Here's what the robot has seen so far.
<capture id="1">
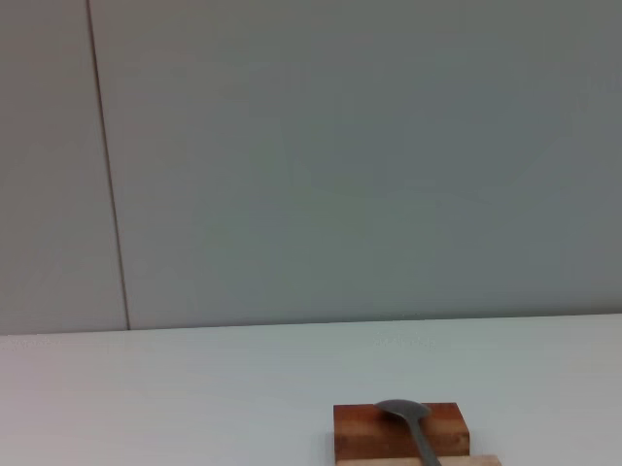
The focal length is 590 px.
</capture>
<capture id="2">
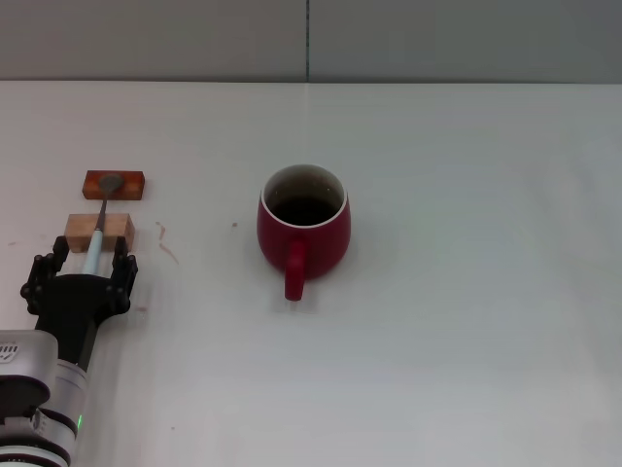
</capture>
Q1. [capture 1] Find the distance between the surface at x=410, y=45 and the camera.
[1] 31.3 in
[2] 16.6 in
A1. 2

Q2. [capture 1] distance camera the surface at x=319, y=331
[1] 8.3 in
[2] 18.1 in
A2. 2

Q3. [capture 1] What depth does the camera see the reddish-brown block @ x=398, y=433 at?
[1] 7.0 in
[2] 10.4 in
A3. 2

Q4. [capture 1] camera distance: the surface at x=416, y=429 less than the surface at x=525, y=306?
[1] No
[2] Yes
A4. 2

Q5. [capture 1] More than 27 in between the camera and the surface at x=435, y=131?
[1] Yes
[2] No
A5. 2

